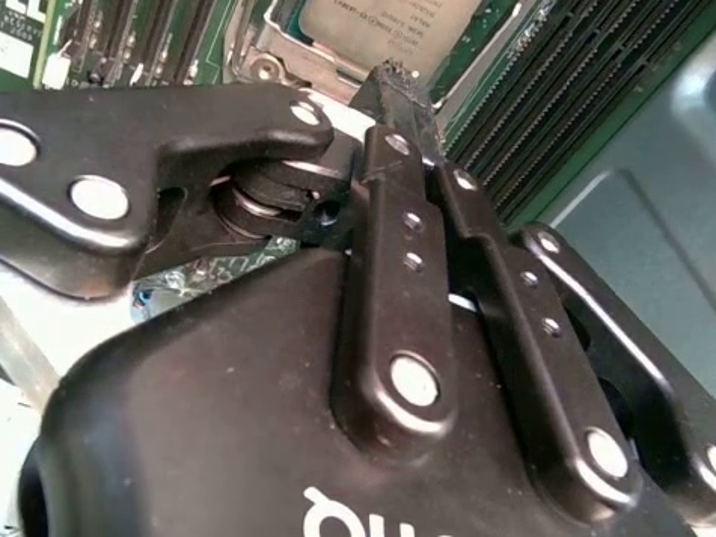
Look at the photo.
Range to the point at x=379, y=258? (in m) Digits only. 0.077
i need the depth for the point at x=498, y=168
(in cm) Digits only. 21.2
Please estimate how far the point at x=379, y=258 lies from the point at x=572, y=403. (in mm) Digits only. 29
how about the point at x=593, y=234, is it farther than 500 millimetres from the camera No
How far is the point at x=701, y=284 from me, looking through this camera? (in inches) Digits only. 6.4
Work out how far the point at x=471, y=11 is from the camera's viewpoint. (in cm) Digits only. 17.1
